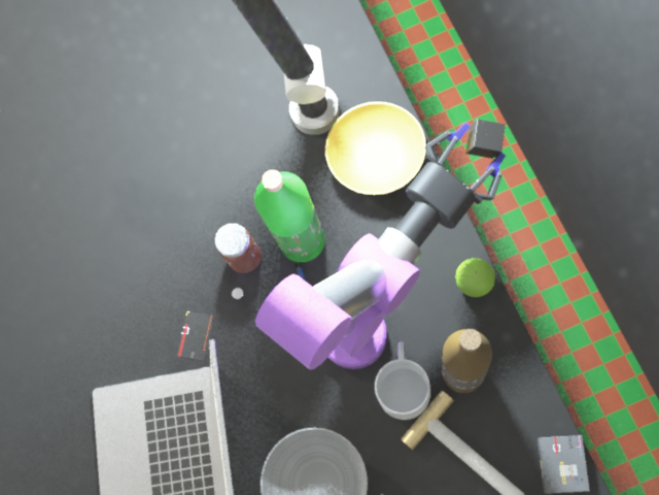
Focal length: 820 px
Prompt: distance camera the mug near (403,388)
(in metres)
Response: 1.5 m

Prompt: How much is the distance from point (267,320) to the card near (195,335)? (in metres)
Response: 0.4 m

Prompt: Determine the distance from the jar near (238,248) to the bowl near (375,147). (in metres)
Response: 0.3 m

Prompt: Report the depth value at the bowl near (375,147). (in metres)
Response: 1.6 m

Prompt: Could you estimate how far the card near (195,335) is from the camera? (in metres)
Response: 1.5 m

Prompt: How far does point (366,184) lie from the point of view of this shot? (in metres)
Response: 1.6 m

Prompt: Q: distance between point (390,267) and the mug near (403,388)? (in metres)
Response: 0.3 m

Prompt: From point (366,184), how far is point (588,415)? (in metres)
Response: 0.9 m

